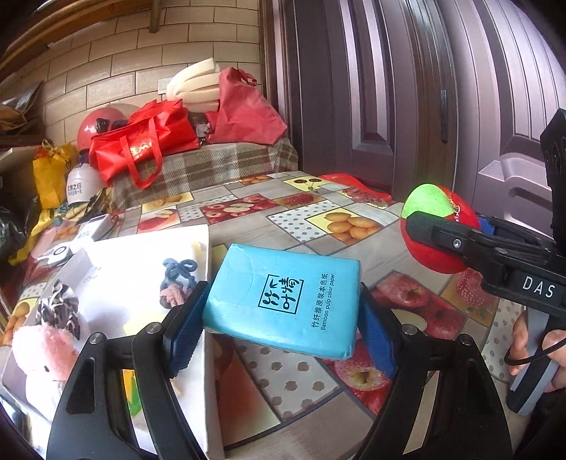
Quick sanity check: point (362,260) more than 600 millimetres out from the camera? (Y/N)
N
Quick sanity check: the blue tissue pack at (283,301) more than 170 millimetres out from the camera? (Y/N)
N
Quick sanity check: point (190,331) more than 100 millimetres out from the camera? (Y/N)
N
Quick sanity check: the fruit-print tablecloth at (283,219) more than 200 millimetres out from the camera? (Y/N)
Y
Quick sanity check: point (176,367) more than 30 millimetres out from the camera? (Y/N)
Y
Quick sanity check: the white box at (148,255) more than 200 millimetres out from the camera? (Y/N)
Y
